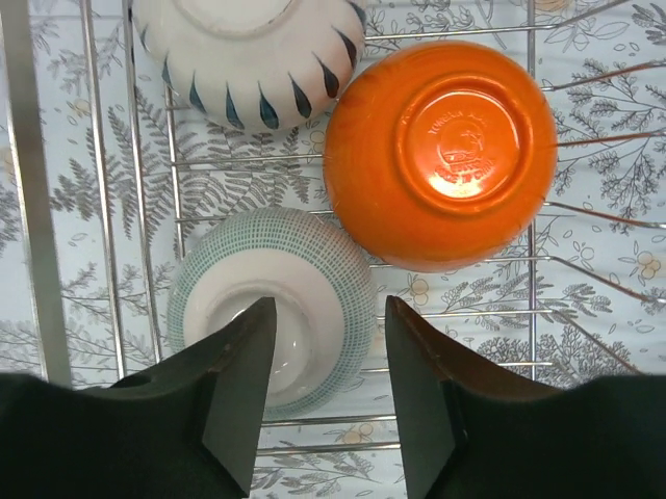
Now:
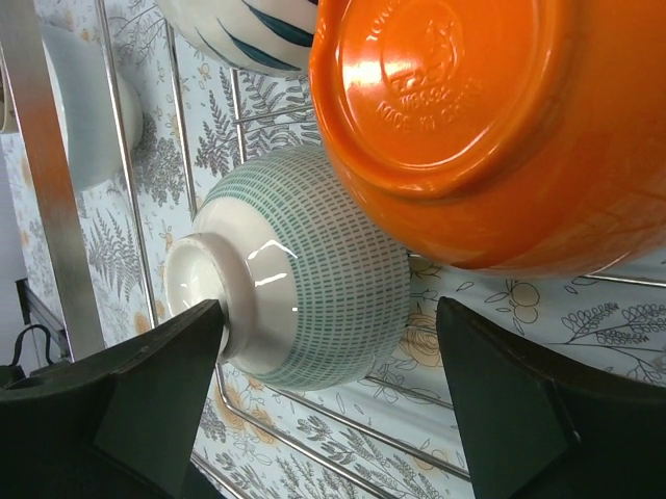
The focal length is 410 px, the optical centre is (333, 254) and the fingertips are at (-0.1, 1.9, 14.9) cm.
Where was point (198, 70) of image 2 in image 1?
[67, 104]
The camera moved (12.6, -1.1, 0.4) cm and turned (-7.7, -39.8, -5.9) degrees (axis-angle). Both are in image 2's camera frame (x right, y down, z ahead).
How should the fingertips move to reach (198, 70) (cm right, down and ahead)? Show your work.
Match in image 1: (67, 104)
Lens distortion: small
Corrected for the turn = (67, 104) rotated by (7.7, 39.8, 5.9) degrees = (394, 55)
Shift in x = 394 - 198 = 196 px
Pixels from centre = 394 - 333 = 61 px
Depth = (focal length × move right - pixels from centre × move ahead) / shift = (410 × 12.6 - 61 × 0.4) / 196 = (5166 - 24.4) / 196 = 5141.6 / 196 = 26.2 cm
Right of the camera ≈ -8.8 cm
Down from the camera ≈ -11.9 cm
Offset = (right, down, depth) - fingertips = (-8.8, -11.9, 26.2) - (-0.1, 1.9, 14.9) = (-8.7, -13.8, 11.3) cm
Is that point where the fingertips would close? no
